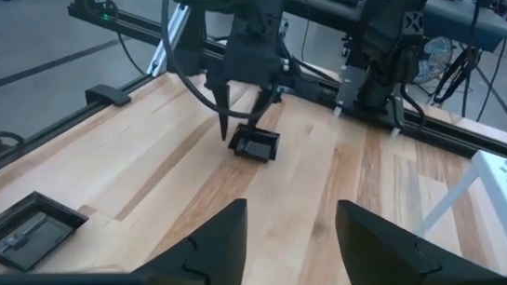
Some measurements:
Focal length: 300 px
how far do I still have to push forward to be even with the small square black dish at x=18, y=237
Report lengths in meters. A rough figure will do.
0.12 meters
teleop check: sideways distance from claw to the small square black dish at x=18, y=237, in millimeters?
218 millimeters left
